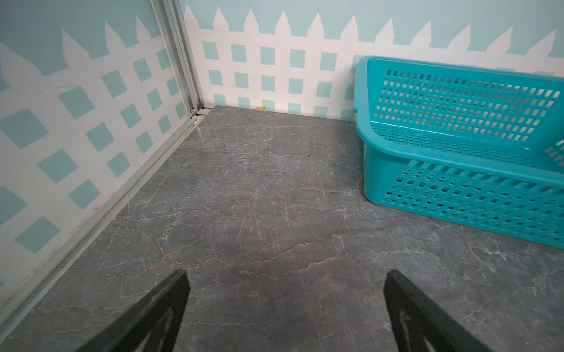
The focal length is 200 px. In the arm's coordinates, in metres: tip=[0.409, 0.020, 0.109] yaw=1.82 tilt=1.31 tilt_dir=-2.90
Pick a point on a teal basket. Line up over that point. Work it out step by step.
Teal basket: at (457, 188)
Going straight down, the gripper lands at: (279, 335)
Error right in the picture ≈ 0.169 m
Error up in the picture ≈ 0.092 m
Picture right, in the arm's axes = (cos(yaw), sin(yaw)) = (cos(1.82), sin(1.82)) = (-0.247, 0.969)
Picture up, in the arm's axes = (-sin(yaw), cos(yaw)) = (-0.969, -0.247)
Move = error right × picture right + error up × picture up = 0.169 × (-0.247, 0.969) + 0.092 × (-0.969, -0.247) = (-0.131, 0.141) m
Target = tip + move = (0.409, 0.020) + (-0.131, 0.141) = (0.278, 0.161) m
Length of the move = √((-0.131)² + 0.141²) = 0.192 m
Already lined up (within 0.02 m)? 0.192 ≥ 0.02, so no
